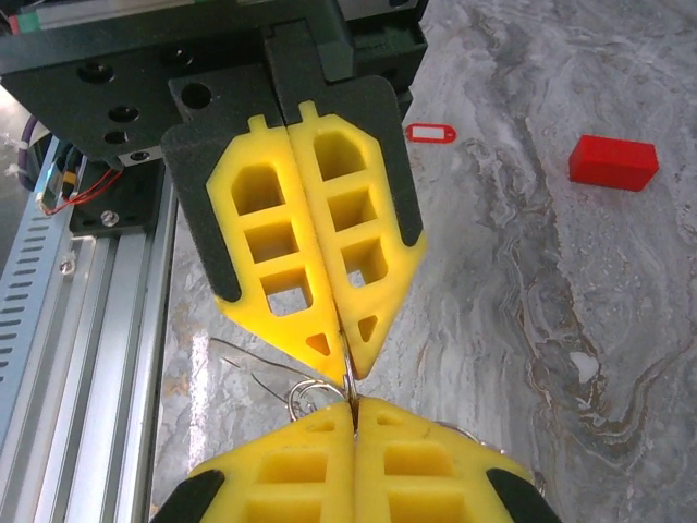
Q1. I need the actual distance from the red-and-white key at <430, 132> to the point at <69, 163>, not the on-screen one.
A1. Measured point to point, the red-and-white key at <430, 132> and the point at <69, 163> are 34.4 centimeters apart.

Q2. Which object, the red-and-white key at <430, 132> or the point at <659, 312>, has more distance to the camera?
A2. Of the red-and-white key at <430, 132> and the point at <659, 312>, the camera is farther from the red-and-white key at <430, 132>.

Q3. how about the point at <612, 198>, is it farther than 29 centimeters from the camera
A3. Yes

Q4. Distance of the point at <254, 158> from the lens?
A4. The z-distance from the camera to the point at <254, 158> is 9.2 centimeters.

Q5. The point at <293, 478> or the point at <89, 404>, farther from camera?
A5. Of the point at <293, 478> and the point at <89, 404>, the more remote from the camera is the point at <89, 404>.

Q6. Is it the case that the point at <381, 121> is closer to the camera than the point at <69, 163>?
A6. Yes

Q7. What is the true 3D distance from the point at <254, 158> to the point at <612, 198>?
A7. distance from the point at <254, 158> to the point at <612, 198> is roughly 37.2 centimeters

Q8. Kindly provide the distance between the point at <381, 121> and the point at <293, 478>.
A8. Between the point at <381, 121> and the point at <293, 478>, the distance is 7.6 centimeters.

